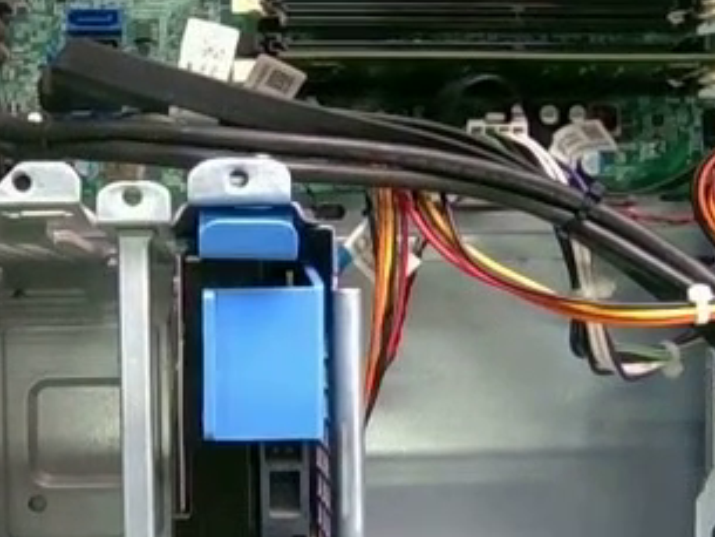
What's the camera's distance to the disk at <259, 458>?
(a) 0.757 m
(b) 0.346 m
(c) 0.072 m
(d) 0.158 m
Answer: d
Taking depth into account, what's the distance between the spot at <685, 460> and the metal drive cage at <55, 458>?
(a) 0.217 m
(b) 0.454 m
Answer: a
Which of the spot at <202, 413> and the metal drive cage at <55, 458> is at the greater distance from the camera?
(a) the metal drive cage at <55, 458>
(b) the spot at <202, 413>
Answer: a
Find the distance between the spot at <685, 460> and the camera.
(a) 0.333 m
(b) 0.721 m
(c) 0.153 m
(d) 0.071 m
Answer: a
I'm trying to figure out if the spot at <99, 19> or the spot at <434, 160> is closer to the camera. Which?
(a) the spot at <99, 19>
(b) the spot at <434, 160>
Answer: b
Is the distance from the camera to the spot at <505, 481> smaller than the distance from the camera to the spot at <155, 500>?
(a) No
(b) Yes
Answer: a
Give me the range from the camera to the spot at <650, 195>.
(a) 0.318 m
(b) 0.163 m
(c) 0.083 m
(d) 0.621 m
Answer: a
